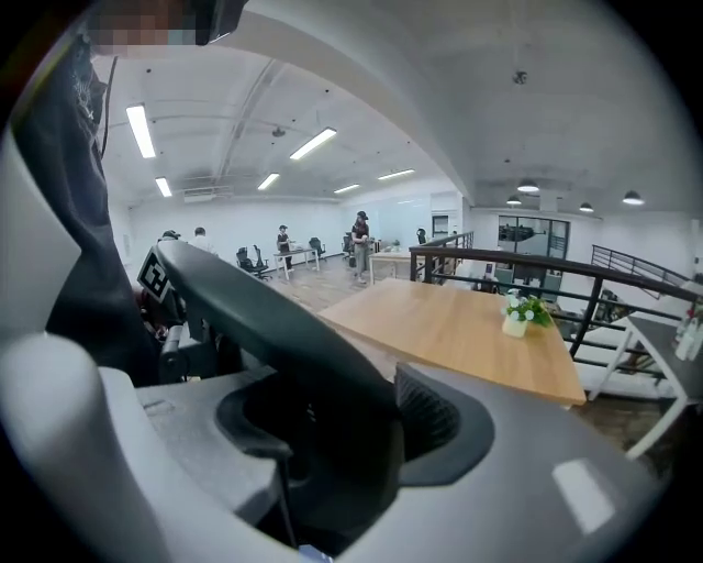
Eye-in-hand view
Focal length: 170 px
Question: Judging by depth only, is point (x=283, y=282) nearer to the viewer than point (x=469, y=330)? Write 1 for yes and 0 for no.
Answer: 0

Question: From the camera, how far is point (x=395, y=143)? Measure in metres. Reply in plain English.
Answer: Seen from the camera, point (x=395, y=143) lies at a depth of 3.39 m.

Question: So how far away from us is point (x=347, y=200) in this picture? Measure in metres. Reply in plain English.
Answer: The estimated depth of point (x=347, y=200) from the camera is 5.76 m.

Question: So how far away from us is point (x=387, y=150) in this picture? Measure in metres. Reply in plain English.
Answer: The z-distance from the camera to point (x=387, y=150) is 3.71 m.

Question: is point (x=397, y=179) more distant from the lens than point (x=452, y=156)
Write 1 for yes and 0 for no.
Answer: 1

